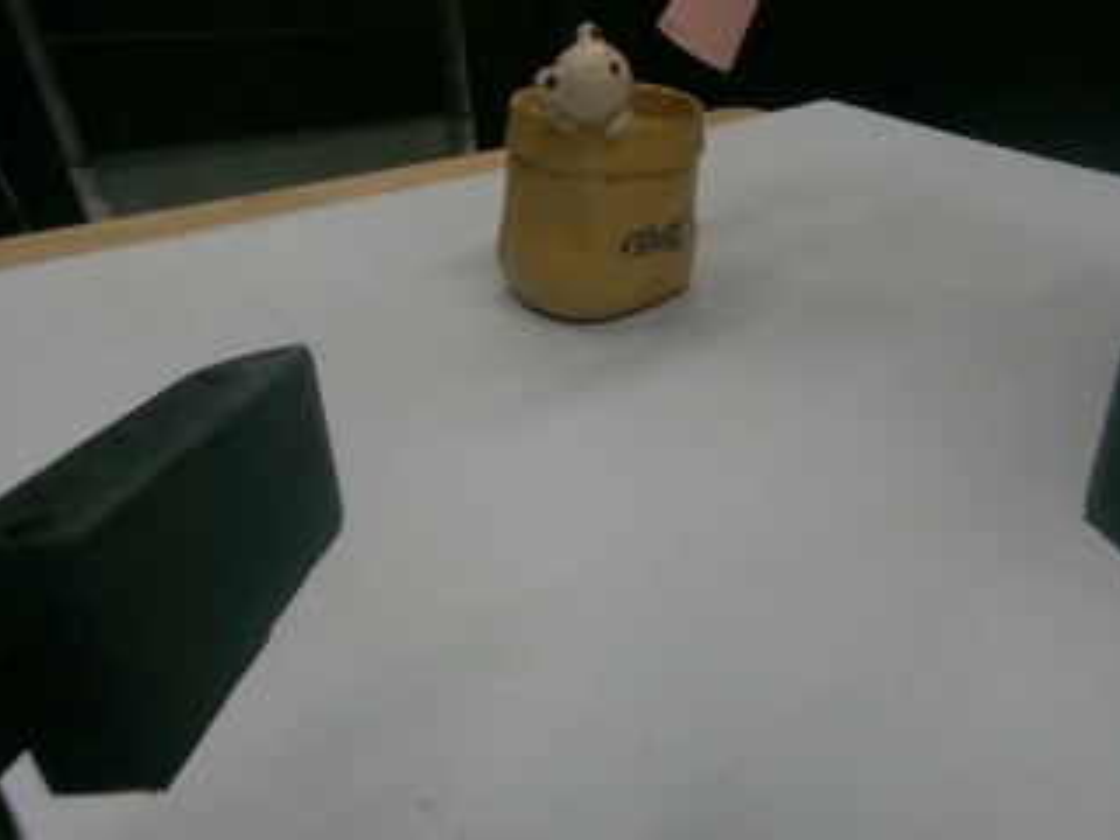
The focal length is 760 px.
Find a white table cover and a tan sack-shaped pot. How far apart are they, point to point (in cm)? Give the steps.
White table cover: pixel (775, 561), depth ≈ 20.0 cm
Tan sack-shaped pot: pixel (600, 211), depth ≈ 27.7 cm
Gap in the image plane ≈ 12.5 cm
Depth gap = 27.7 - 20.0 = 7.7 cm
Total distance = sqrt(gap in the image plane^2 + depth gap^2) = sqrt(12.5^2 + 7.7^2) = 14.7 cm
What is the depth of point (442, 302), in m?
0.311
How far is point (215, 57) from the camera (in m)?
1.383
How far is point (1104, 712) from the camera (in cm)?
16.8
